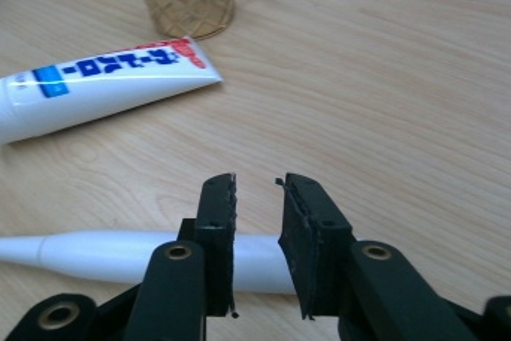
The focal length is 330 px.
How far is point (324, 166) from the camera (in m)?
0.185
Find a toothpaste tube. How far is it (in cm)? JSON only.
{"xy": [39, 100], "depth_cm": 19.2}
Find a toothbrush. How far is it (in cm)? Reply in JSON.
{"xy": [105, 256], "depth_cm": 15.1}
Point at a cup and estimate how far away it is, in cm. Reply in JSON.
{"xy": [197, 18], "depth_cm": 24.4}
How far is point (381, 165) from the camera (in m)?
0.182
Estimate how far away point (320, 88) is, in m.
0.218
